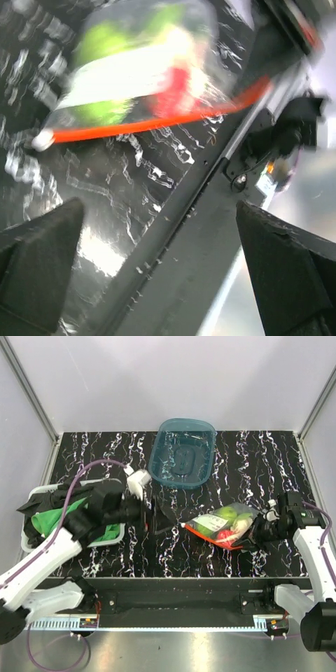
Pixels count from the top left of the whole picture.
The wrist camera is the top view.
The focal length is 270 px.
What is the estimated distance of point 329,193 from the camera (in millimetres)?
629

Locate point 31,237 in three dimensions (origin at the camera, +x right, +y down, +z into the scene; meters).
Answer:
(-0.045, 0.023, 0.089)

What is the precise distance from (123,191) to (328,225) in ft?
1.552

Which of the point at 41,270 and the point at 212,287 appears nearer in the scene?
the point at 41,270

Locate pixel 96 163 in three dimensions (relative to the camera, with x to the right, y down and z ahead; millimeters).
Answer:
(-103, -6, 390)

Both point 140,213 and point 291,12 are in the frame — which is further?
point 140,213

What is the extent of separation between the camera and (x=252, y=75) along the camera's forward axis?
294 millimetres

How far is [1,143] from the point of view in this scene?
0.339 m

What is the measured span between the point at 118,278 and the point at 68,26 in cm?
38.3

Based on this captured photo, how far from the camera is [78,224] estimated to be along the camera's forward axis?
0.448 ft

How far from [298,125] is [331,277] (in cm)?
39.8

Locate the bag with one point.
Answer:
[143, 70]

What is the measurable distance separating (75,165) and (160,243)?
0.169 meters

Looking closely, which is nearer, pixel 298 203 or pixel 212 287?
pixel 212 287

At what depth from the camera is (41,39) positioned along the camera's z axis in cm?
39.6

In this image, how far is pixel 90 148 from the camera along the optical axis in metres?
0.392

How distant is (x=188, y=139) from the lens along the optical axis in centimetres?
47.9

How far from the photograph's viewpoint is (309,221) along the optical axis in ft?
1.872
